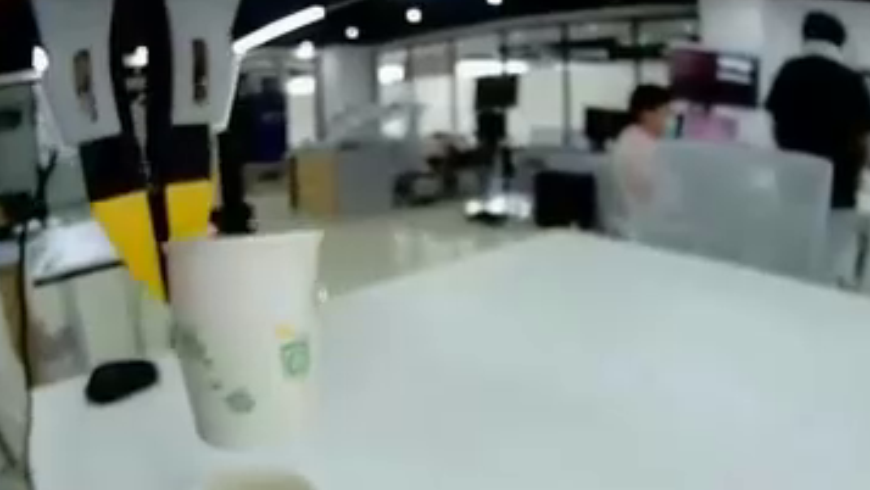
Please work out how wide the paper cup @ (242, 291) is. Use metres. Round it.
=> 0.06
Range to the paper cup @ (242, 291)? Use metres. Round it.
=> 0.18
